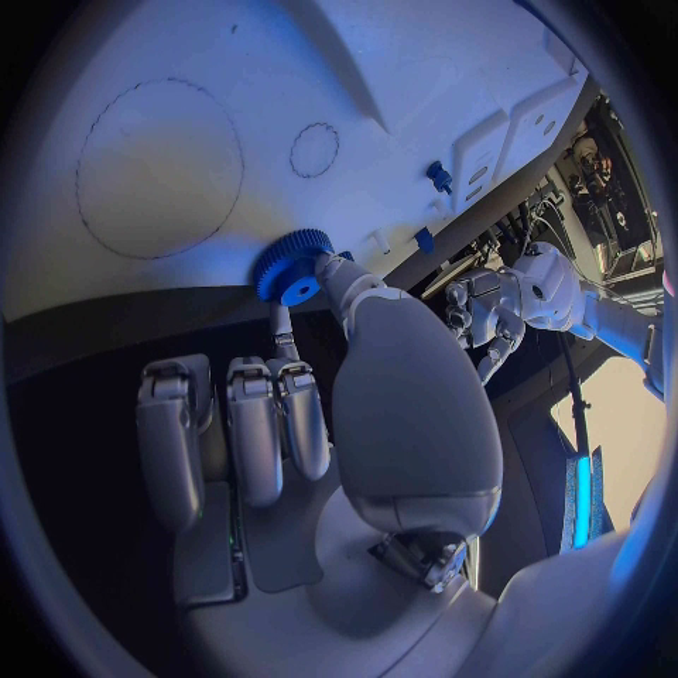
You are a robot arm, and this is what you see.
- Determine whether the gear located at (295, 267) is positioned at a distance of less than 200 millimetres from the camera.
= Yes
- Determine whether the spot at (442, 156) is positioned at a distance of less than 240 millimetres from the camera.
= Yes
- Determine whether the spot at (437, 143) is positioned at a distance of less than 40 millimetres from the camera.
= No
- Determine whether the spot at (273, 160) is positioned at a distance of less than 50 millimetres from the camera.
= No
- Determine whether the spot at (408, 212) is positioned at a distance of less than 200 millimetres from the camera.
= Yes
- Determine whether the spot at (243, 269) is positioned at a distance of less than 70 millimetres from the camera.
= No
